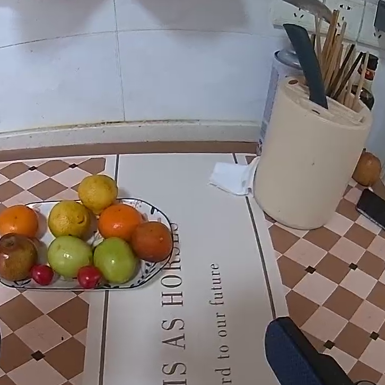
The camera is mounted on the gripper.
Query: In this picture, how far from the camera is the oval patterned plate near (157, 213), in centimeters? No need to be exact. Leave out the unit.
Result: 49
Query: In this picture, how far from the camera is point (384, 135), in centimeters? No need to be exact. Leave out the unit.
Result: 69
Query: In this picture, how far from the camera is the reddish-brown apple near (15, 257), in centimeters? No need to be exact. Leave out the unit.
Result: 37
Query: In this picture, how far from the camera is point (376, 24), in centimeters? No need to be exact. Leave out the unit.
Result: 50
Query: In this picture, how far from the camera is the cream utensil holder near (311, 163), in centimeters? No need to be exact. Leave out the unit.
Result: 44
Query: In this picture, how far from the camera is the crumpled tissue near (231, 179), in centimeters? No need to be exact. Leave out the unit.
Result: 58
